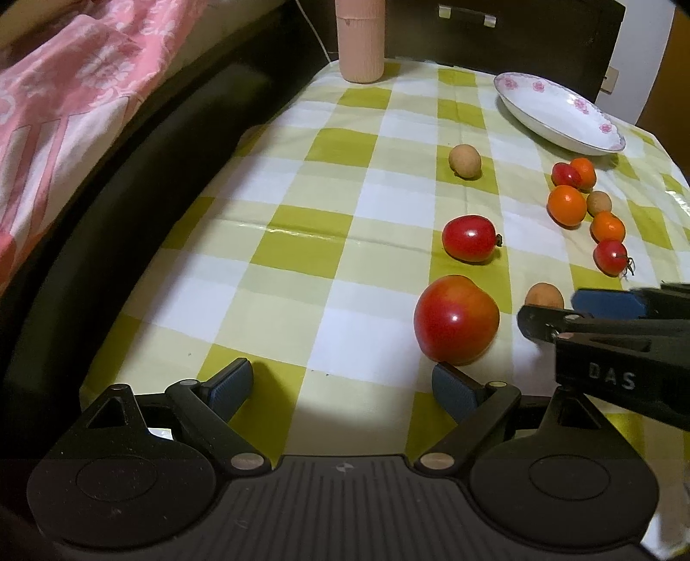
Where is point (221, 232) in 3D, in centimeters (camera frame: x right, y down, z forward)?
(-8.7, -4.3, 21.6)

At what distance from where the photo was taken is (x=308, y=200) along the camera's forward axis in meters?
0.232

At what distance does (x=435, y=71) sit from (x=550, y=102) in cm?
17.2

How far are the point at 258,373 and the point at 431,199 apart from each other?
174mm

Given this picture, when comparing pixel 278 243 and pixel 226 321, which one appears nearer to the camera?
pixel 226 321

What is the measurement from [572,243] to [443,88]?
0.267m

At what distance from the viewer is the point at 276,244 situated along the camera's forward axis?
0.209 metres

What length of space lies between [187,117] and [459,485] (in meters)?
0.318

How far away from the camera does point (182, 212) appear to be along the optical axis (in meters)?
0.242

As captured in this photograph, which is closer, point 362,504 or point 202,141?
point 362,504

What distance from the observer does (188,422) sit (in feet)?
0.241

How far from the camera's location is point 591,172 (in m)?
0.229

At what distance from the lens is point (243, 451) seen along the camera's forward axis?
65mm

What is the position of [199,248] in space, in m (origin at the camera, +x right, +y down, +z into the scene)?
(-0.101, -0.031, 0.209)

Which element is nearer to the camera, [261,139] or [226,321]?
[226,321]

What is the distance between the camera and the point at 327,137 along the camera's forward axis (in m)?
0.278

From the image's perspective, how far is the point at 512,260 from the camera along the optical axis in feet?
0.665
